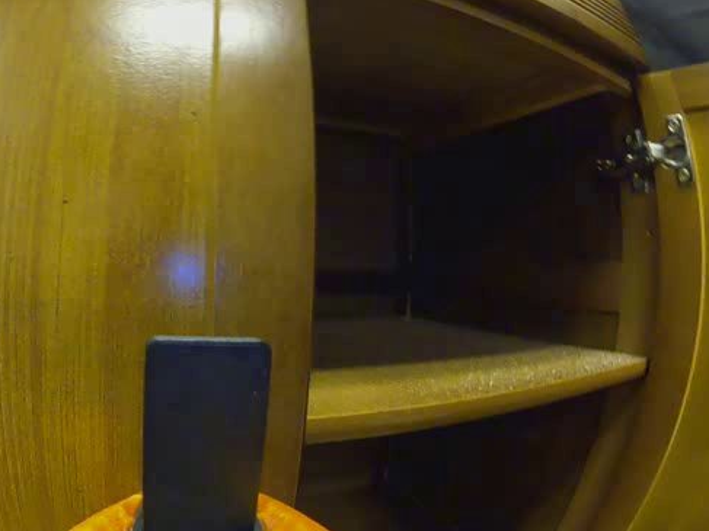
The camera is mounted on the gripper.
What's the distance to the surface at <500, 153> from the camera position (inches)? 17.2 inches
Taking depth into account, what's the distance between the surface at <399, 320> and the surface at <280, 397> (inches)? 15.4 inches
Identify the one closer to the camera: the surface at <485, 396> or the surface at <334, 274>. The surface at <485, 396>
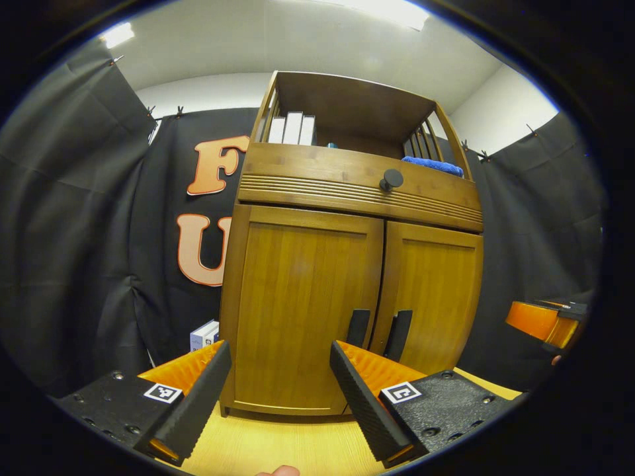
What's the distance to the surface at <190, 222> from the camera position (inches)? 29.1 inches
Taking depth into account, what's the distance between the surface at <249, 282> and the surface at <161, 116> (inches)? 48.4 inches
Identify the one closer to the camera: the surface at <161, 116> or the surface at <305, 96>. The surface at <305, 96>
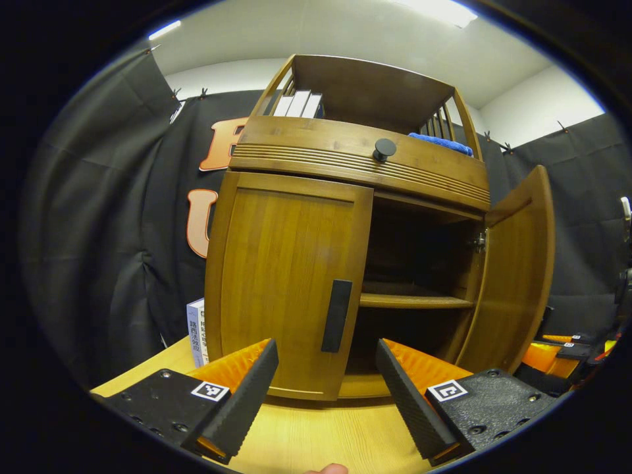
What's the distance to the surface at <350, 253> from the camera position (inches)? 13.3 inches
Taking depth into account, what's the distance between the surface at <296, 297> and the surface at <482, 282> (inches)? 15.2 inches
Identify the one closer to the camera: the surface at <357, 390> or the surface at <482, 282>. The surface at <482, 282>
